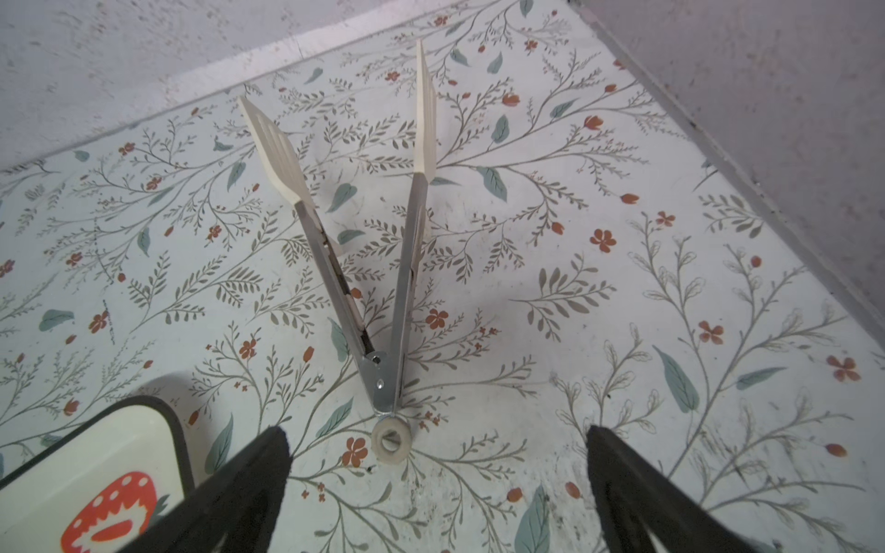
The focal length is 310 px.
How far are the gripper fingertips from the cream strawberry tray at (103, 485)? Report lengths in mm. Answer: 247
